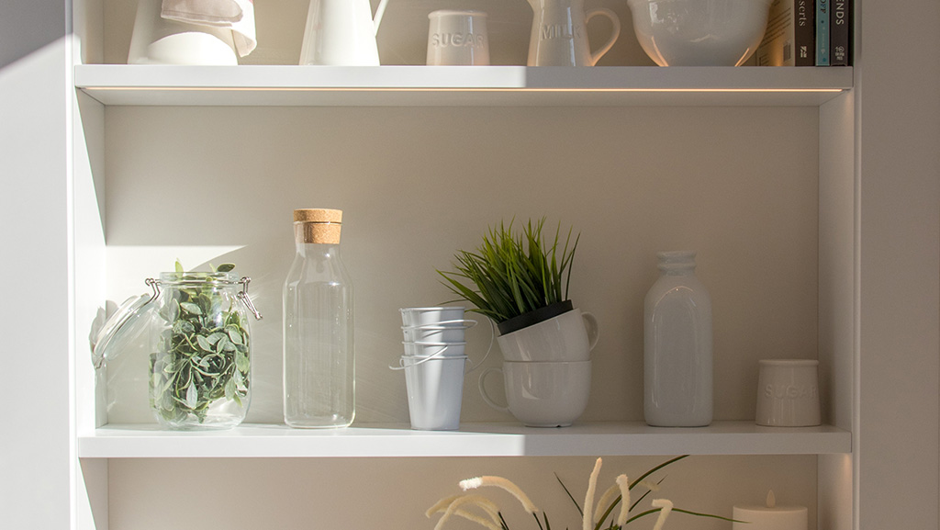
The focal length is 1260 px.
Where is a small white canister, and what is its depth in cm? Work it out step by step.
Pixel: (788, 392)
Edge pixels: (786, 425), (790, 358)
Size in the image = √((790 - 786)² + (425 - 358)²) = 67 px
True size ≈ 8.6 cm
Distance = focal length × true size / size in the image = 1260 × 8.6 / 67 = 161.7 cm
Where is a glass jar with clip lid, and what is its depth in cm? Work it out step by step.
Pixel: (193, 346)
Edge pixels: (180, 271), (207, 427)
Size in the image = √((207 - 180)² + (427 - 271)²) = 158 px
True size ≈ 20.0 cm
Distance = focal length × true size / size in the image = 1260 × 20.0 / 158 = 159.5 cm
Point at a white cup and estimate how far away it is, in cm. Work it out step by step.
Pixel: (542, 391)
Edge pixels: (479, 390), (589, 391)
Size in the image = √((589 - 479)² + (391 - 390)²) = 110 px
True size ≈ 14.0 cm
Distance = focal length × true size / size in the image = 1260 × 14.0 / 110 = 160.4 cm
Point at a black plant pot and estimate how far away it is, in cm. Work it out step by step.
Pixel: (534, 317)
Edge pixels: (497, 329), (573, 304)
Size in the image = √((573 - 497)² + (329 - 304)²) = 80 px
True size ≈ 10.0 cm
Distance = focal length × true size / size in the image = 1260 × 10.0 / 80 = 157.5 cm
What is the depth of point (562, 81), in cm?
155.8
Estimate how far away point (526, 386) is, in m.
1.598
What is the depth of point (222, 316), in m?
1.594
